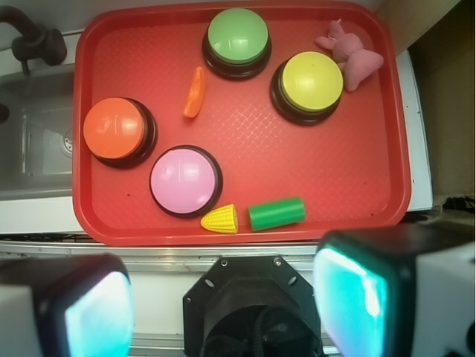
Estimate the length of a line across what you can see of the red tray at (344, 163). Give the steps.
Physical span: about 42.2 cm
Opposite edges: (74, 128), (402, 116)
Span in pixels = sqrt((402 - 74)^2 + (128 - 116)^2) = 328 px
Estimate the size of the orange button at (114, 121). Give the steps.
Physical span: about 7.3 cm
Opposite edges: (114, 97), (114, 158)
Span in pixels = 158 - 97 = 61 px
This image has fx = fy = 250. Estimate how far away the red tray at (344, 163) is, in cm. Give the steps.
Distance = focal length * physical span / span in pixels = 250 * 42.2 / 328 = 32.2 cm
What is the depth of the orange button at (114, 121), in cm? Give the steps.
Distance = focal length * physical span / span in pixels = 250 * 7.3 / 61 = 29.9 cm
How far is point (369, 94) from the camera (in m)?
0.32
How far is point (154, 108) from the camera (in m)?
0.32
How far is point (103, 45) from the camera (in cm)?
32.1
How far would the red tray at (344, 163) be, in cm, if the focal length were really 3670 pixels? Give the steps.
Distance = focal length * physical span / span in pixels = 3670 * 42.2 / 328 = 472.2 cm
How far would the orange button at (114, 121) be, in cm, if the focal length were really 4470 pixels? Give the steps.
Distance = focal length * physical span / span in pixels = 4470 * 7.3 / 61 = 534.9 cm
